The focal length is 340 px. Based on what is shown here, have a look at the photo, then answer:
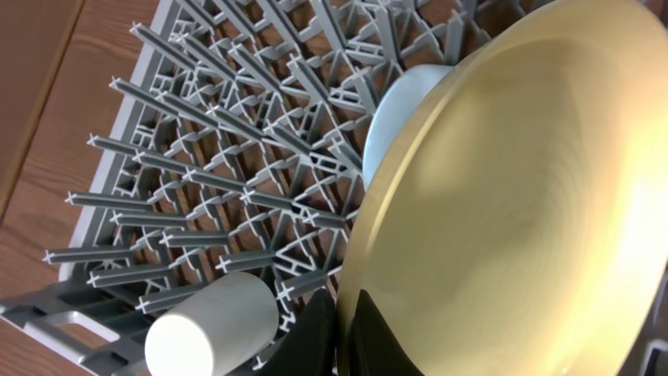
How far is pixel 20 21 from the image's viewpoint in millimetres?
404

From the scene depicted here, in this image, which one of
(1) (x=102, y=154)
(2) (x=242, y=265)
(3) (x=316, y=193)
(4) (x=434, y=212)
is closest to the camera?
(4) (x=434, y=212)

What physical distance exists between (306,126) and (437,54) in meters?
0.138

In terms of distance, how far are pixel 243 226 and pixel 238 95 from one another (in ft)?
0.429

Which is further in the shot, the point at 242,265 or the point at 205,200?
the point at 205,200

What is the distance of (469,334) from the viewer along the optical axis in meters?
0.145

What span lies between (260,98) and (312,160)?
0.286ft

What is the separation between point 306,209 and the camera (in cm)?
30.7

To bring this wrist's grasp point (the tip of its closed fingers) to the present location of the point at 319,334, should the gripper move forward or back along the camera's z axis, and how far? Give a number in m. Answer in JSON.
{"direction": "back", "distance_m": 0.026}

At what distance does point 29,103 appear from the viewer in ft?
1.418

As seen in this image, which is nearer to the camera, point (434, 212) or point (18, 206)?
point (434, 212)

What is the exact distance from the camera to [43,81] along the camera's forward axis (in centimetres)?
43.8

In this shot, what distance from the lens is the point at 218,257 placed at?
1.112 ft

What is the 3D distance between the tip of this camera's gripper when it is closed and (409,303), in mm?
40

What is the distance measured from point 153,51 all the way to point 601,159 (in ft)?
1.359

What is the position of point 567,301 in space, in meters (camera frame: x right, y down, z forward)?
(0.118, 0.058, 0.172)

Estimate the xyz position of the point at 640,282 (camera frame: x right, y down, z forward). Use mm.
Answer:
(156, 48, 172)

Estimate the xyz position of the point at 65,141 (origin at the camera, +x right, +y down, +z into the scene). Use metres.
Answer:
(-0.348, -0.061, 0.429)

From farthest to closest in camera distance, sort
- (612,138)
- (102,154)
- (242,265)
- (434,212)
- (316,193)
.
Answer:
(102,154), (316,193), (242,265), (612,138), (434,212)

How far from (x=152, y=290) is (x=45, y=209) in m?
0.212

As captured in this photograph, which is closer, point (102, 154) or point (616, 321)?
point (616, 321)

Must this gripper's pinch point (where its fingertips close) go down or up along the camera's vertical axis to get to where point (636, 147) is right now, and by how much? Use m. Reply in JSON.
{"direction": "up", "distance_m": 0.053}

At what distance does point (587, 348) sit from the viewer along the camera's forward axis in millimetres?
174

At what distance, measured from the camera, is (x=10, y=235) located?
0.433m

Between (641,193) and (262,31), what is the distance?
347 mm

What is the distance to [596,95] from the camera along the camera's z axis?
143 millimetres

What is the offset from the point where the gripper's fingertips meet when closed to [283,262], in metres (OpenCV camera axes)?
(-0.048, 0.035, 0.219)
